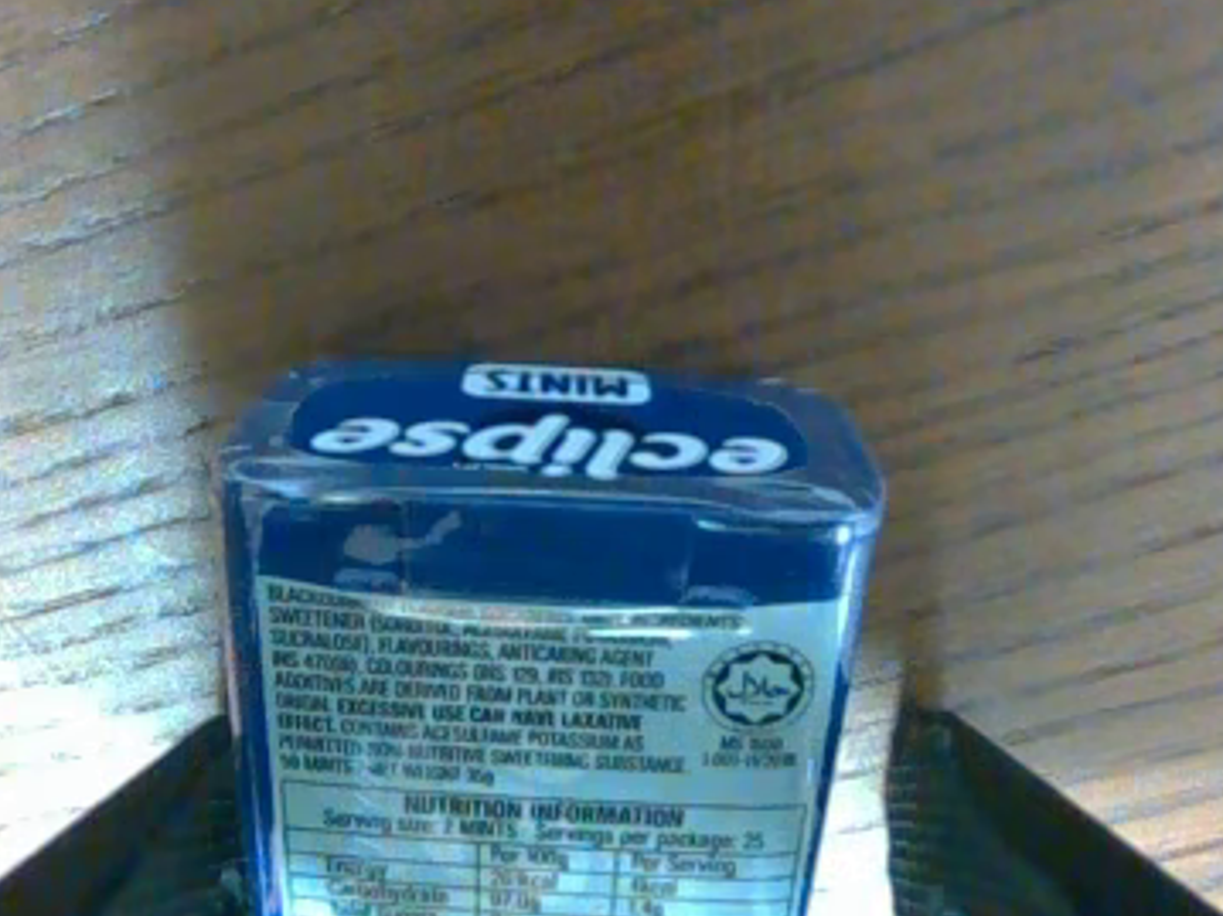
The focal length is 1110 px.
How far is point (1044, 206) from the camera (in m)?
0.076
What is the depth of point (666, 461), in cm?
6.7
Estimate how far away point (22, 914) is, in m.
0.060
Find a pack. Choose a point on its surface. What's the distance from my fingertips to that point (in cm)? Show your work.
Where the fingertips would meet: at (576, 802), depth ≈ 9.5 cm
Pack: at (546, 549), depth ≈ 6.3 cm
Ahead = object depth - fingertip depth = 6.3 - 9.5 = -3.2 cm
Right of the fingertips ≈ -0.2 cm
Down from the fingertips ≈ -2.6 cm
Distance = √(ahead² + right² + down²) = √((-3.2)² + (-0.2)² + (-2.6)²) = 4.1 cm
